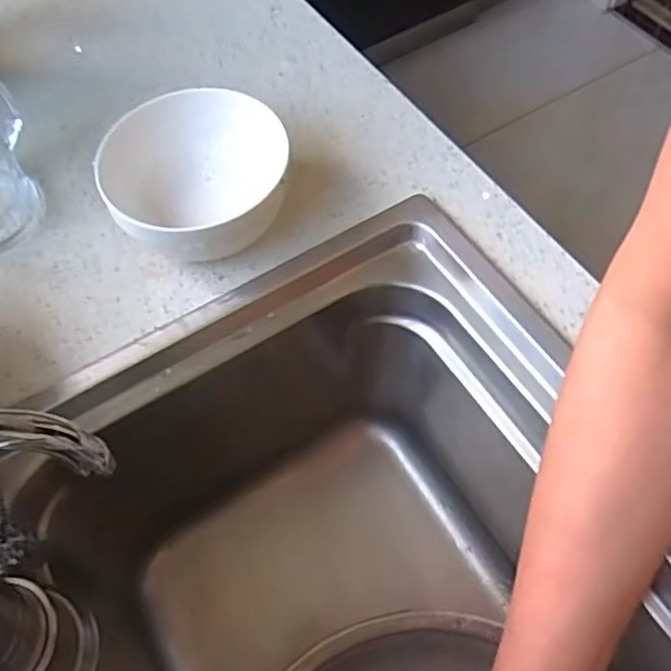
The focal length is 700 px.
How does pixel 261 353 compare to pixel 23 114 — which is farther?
pixel 23 114

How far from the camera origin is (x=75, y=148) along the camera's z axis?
0.544 metres

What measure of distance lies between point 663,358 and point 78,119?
1.544ft

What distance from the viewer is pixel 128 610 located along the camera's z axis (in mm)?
543

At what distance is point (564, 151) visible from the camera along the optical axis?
68.11 inches

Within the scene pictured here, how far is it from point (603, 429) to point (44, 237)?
39.3 cm

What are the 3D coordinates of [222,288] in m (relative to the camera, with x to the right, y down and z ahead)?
(-0.076, -0.031, 0.467)

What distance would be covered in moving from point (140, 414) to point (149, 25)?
14.82 inches

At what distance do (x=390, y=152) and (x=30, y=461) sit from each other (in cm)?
32.9

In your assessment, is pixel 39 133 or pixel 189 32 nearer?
pixel 39 133

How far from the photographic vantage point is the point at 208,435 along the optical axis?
20.25 inches

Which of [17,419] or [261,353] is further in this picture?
[261,353]

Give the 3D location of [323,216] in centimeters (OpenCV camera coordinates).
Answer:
(-0.9, -8.4, 49.7)

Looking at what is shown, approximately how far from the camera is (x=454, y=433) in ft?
1.965

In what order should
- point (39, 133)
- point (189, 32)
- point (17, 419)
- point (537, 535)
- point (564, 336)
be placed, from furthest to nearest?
point (189, 32) → point (39, 133) → point (564, 336) → point (537, 535) → point (17, 419)

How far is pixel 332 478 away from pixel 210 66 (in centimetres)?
37.2

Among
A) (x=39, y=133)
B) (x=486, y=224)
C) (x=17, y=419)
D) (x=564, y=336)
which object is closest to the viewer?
(x=17, y=419)

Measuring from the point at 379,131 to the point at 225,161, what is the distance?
0.123 m

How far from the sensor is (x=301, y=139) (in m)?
0.531

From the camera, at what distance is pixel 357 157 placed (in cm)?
52.3

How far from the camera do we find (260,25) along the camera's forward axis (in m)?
0.605

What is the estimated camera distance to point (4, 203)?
487 millimetres

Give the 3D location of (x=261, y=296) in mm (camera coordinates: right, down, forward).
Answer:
(-49, -26, 457)
